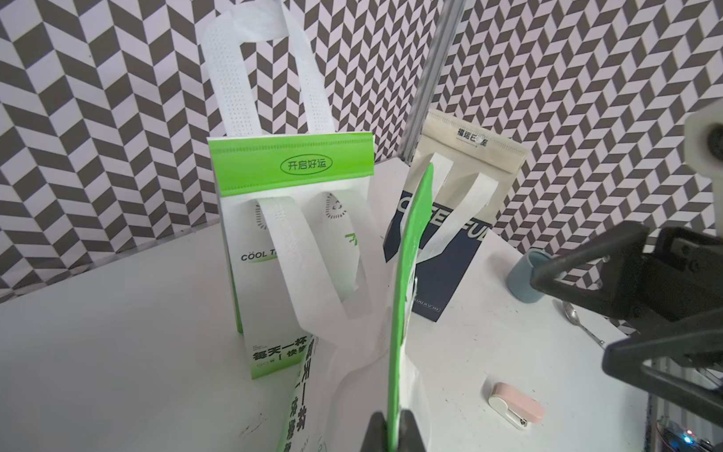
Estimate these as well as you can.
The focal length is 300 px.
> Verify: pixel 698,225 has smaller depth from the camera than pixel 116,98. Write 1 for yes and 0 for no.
0
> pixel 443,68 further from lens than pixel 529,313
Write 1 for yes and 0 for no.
1
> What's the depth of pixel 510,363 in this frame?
Roughly 443 millimeters.
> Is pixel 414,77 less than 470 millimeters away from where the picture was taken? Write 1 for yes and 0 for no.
0
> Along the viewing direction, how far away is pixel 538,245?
Roughly 684 millimeters.
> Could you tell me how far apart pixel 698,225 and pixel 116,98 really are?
Roughly 862 millimeters.
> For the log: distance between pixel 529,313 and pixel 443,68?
Roughly 539 millimeters.
